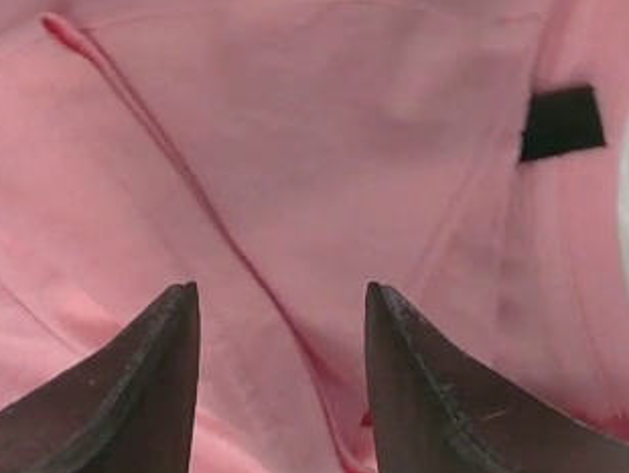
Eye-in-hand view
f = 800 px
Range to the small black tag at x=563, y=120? Roughly 0.194 metres
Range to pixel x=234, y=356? Roughly 0.252 metres
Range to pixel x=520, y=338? Roughly 0.221 metres
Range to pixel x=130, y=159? Roughly 0.234 metres
